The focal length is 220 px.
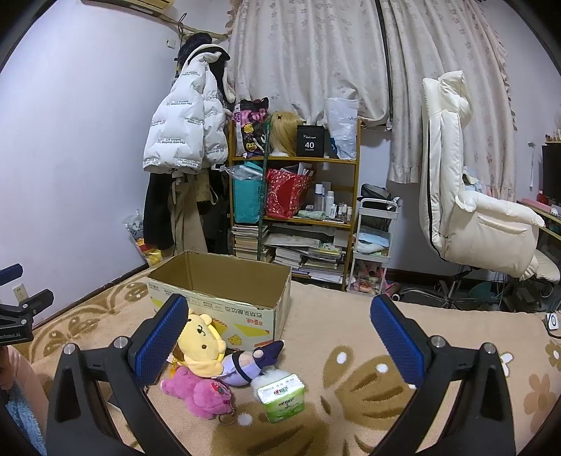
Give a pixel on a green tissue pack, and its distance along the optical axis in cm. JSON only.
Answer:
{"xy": [281, 397], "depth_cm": 19.4}

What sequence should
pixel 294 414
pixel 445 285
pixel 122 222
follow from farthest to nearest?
1. pixel 122 222
2. pixel 445 285
3. pixel 294 414

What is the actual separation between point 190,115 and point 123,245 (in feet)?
2.96

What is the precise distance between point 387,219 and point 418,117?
2.039ft

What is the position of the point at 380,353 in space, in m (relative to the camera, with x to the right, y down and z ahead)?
(0.185, 0.221, 0.320)

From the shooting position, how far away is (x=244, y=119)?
3.317ft

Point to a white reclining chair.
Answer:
[467, 196]

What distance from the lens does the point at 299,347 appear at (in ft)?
1.16

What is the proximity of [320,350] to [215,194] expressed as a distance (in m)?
1.16

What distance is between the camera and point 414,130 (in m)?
0.88

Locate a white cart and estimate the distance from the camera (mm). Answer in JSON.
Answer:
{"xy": [373, 245], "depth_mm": 1015}

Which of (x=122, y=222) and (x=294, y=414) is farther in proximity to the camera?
(x=122, y=222)

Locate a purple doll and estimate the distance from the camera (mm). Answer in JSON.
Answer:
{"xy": [252, 362], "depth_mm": 258}

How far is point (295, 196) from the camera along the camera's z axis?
3.671 ft

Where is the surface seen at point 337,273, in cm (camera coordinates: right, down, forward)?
(32.6, 22.7, 117.9)

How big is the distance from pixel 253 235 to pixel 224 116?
685mm

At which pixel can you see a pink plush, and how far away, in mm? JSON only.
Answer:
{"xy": [199, 389], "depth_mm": 213}

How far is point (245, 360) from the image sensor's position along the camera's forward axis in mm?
255

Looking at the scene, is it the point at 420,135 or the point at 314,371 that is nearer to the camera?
the point at 314,371

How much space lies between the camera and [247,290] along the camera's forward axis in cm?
45.4

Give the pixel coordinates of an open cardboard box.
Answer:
(224, 299)

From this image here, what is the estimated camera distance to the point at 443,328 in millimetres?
354

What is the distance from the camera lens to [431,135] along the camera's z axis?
568 millimetres
